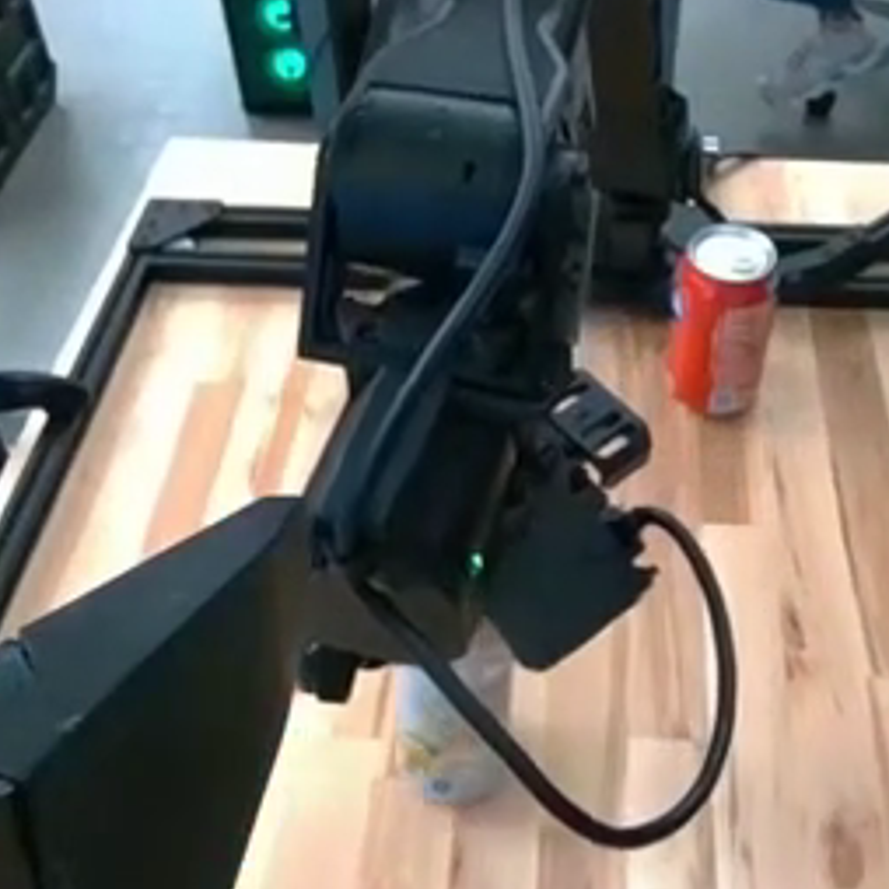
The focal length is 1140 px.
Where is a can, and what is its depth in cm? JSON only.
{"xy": [726, 271], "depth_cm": 69.5}
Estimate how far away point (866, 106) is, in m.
2.547
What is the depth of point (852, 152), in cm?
242.8
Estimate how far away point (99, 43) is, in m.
2.805
